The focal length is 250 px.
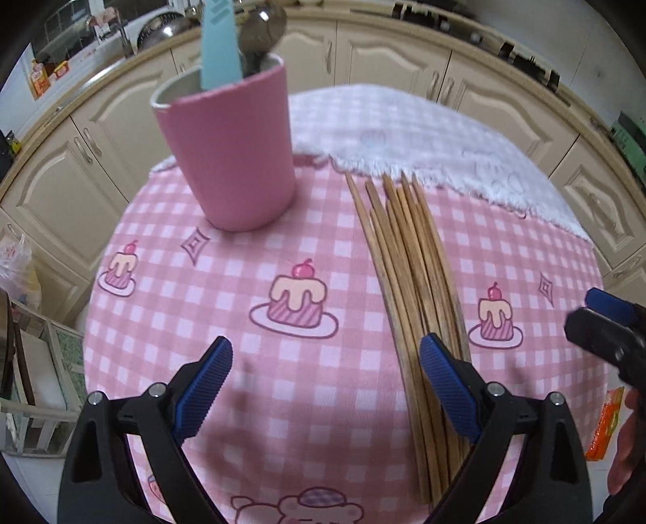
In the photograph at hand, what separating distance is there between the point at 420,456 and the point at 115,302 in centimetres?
24.5

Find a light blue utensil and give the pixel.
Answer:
[218,44]

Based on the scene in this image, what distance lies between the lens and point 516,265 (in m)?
0.169

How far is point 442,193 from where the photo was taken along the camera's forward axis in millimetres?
199

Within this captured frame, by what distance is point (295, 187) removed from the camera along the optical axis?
0.196m

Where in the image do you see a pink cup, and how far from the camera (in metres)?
(236, 157), 0.119 metres

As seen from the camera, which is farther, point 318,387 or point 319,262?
point 319,262

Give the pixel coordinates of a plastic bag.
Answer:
(15, 265)

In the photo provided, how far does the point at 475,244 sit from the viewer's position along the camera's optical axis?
176mm

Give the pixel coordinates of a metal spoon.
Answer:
(260,34)

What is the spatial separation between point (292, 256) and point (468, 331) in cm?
13.3

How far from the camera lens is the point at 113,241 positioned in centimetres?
17.2

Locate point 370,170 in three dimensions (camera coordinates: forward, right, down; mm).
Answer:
(201, 39, -86)

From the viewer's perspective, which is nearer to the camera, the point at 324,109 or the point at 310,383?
the point at 310,383

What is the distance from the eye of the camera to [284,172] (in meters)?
0.157

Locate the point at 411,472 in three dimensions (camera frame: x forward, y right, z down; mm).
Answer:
(106, 52, 123)

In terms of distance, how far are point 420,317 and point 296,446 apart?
0.358 feet

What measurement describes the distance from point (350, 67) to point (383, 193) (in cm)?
79.5

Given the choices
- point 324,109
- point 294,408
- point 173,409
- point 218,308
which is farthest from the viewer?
point 324,109

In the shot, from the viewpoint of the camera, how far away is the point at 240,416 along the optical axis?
0.400 feet

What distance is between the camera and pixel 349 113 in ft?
0.814
